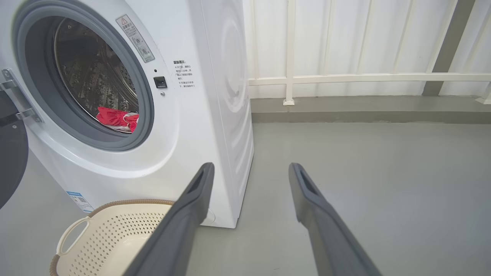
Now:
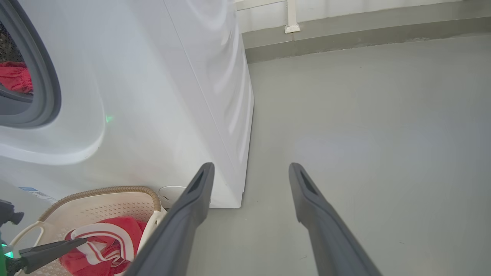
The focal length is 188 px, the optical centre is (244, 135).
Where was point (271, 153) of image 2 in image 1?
[263, 193]
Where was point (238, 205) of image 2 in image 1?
[234, 226]
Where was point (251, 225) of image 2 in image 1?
[241, 243]
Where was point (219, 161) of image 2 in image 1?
[229, 188]
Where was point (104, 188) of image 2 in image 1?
[142, 199]
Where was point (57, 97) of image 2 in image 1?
[146, 137]
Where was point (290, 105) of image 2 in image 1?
[281, 159]
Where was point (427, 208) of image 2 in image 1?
[367, 243]
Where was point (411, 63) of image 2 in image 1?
[374, 139]
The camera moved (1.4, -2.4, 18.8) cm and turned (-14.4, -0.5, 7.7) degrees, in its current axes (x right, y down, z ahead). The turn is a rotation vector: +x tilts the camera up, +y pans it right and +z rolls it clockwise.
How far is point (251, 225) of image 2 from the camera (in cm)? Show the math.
Same point in image 1: (241, 243)
Lens distortion: small
With the camera's turn undone = (241, 243) rotated by (14.4, 0.5, -7.7) degrees = (253, 187)
Shift in y = 187 − 225 = -38 px
Pixels from centre = 187 − 135 = 52 px
Depth = (focal length × move down − pixels from centre × move ahead) / shift = (188 × (-2.4) − 52 × 18.8) / (-38) = (-451.2 − 977.6) / (-38) = -1428.8 / (-38) = 37.6 cm
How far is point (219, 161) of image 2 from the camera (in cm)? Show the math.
Same point in image 1: (229, 188)
Lens distortion: small
With the camera's turn undone = (229, 188) rotated by (14.4, 0.5, -7.7) degrees = (235, 141)
Shift in y = 141 − 161 = -20 px
Pixels from centre = 141 − 135 = 6 px
Depth = (focal length × move down − pixels from centre × move ahead) / shift = (188 × (-2.4) − 6 × 18.8) / (-20) = (-451.2 − 112.8) / (-20) = -564 / (-20) = 28.2 cm
